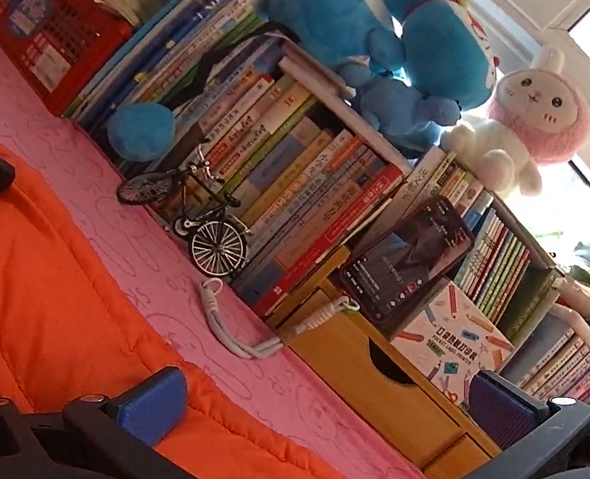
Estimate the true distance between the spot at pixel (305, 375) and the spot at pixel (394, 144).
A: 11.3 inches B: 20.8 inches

A

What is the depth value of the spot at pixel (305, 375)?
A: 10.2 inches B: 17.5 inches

B

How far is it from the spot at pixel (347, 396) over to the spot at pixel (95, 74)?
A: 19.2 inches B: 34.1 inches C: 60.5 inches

A

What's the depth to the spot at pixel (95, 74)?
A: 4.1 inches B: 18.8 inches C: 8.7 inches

B

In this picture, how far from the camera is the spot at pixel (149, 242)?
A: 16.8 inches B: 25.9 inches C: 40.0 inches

A

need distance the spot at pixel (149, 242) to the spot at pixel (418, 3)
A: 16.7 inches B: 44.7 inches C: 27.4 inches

A

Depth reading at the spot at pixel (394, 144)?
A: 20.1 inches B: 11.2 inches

A

